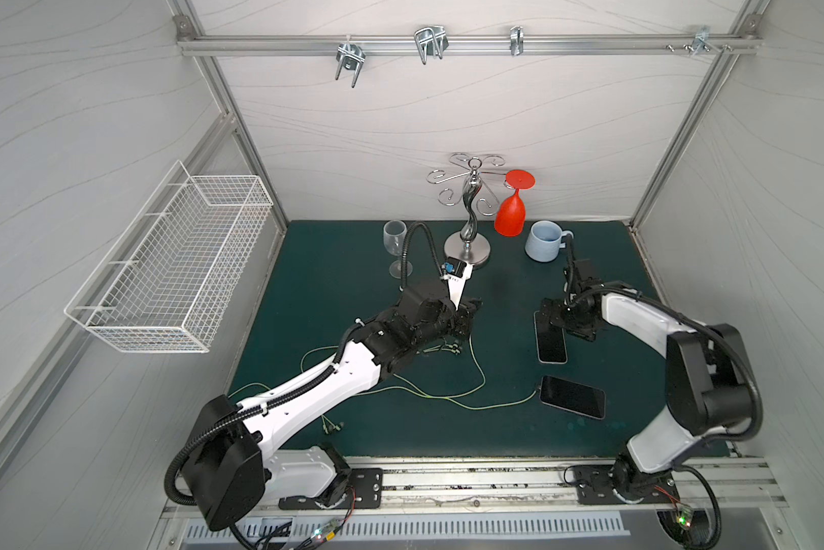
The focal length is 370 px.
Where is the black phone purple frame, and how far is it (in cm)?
(559, 393), 106.2 cm
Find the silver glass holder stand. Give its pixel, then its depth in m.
(469, 183), 0.947 m
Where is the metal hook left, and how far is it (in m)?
(351, 56), 0.818 m
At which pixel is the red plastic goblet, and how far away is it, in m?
(511, 212), 0.991 m
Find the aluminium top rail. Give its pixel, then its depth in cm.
(191, 44), 78.9 cm
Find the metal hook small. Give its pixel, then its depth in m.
(516, 44), 0.796 m
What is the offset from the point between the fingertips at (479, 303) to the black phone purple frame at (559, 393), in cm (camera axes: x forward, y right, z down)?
29.1, 25.5, 29.4
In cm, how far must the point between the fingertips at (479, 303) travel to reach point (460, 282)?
11.1
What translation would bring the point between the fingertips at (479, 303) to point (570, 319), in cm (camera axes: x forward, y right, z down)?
4.8, 20.6, 4.3
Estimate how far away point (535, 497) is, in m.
0.742
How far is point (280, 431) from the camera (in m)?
0.433
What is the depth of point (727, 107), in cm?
89.3
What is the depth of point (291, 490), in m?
0.563
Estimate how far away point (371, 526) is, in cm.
71.3
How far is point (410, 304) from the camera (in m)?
0.572
